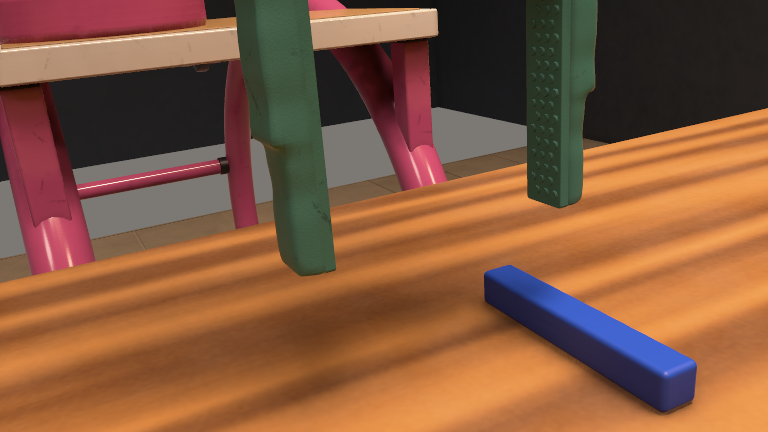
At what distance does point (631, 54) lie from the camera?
3.879 metres

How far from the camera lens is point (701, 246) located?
1.014 feet

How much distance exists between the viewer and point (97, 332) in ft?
0.886

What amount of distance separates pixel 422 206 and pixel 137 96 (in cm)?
464.2

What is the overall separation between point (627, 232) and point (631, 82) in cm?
390.6

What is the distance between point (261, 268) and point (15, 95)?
297 millimetres

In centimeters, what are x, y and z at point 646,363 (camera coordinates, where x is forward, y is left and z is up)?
(19.7, -7.7, -4.3)

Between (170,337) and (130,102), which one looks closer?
(170,337)

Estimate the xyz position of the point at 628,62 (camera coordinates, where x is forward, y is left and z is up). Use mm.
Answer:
(3911, -1418, 890)

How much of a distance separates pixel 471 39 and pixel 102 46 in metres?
4.932

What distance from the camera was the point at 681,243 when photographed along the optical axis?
1.030 feet

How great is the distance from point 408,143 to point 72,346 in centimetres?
45.1

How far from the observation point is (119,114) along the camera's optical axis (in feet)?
15.102

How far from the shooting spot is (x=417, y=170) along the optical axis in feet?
2.188

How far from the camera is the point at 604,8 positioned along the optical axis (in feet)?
13.063

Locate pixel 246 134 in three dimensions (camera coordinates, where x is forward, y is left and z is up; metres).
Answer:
(1.256, 0.256, 0.152)

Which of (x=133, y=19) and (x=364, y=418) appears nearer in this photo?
(x=364, y=418)

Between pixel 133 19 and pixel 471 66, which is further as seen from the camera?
pixel 471 66

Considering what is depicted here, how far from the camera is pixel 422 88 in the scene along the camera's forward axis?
0.658 m

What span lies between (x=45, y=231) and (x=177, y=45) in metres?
0.177

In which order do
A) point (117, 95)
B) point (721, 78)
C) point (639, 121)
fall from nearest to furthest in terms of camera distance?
point (721, 78), point (639, 121), point (117, 95)

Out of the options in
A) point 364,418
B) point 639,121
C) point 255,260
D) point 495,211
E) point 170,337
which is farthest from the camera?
point 639,121

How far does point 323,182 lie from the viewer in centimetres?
17.9
